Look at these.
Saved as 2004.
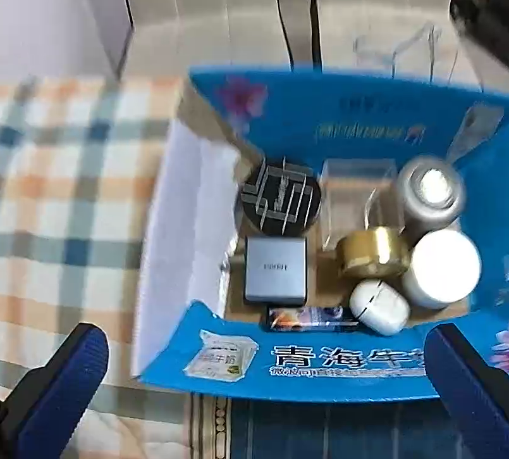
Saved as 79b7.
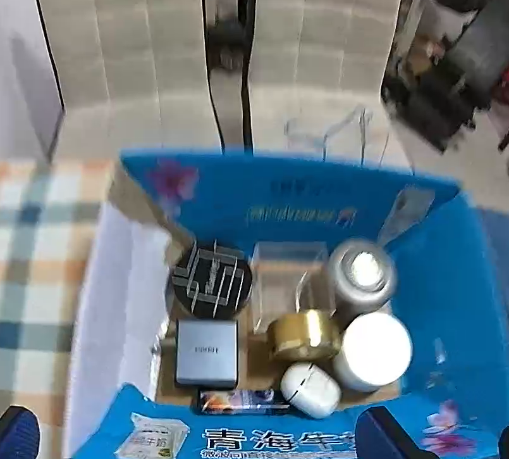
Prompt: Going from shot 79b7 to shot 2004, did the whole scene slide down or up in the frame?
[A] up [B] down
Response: A

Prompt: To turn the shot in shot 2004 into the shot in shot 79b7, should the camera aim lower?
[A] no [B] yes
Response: A

